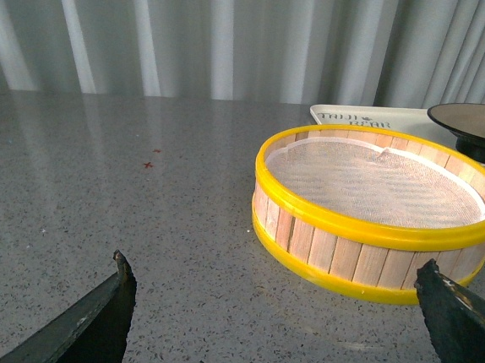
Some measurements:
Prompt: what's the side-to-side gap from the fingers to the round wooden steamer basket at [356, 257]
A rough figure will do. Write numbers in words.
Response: seventy-four millimetres right

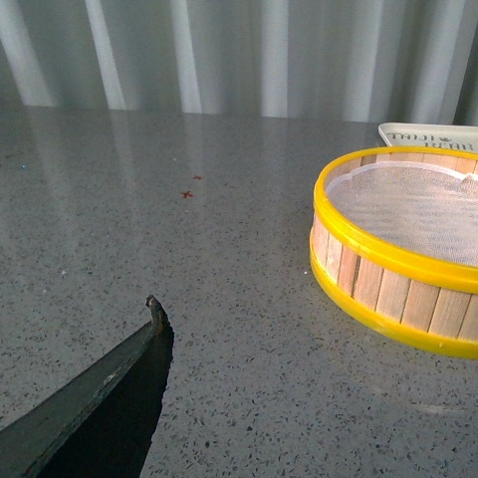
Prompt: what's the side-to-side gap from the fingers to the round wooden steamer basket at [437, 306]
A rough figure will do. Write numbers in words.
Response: seventy-five millimetres right

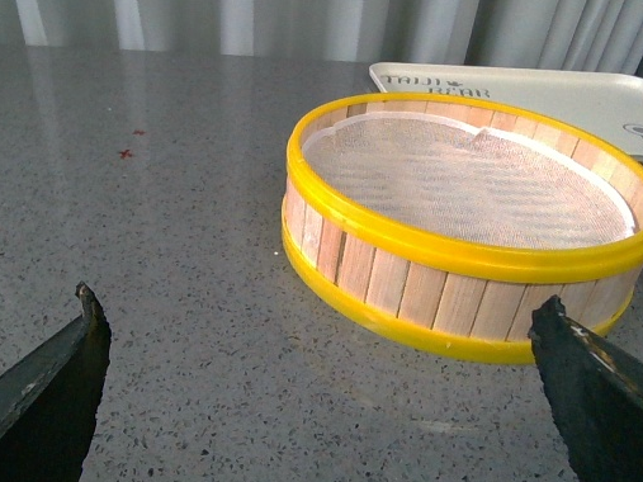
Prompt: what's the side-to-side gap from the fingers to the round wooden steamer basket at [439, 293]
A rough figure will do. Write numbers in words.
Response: seventy-two millimetres right

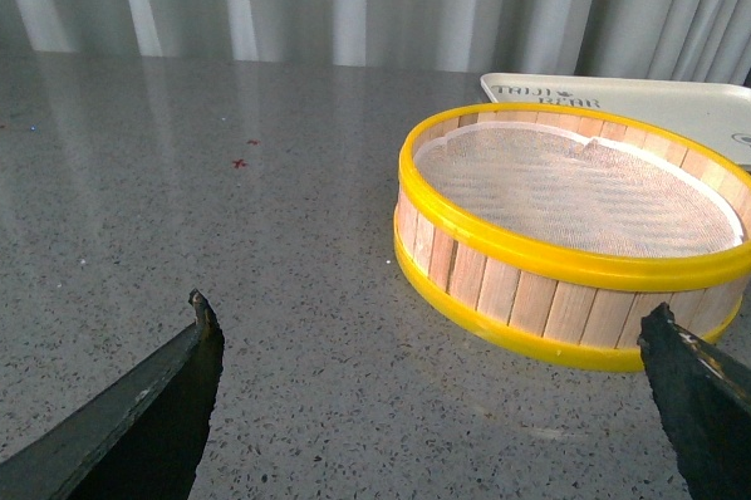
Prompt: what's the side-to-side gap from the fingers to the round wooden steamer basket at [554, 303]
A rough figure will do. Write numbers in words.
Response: seventy-five millimetres right

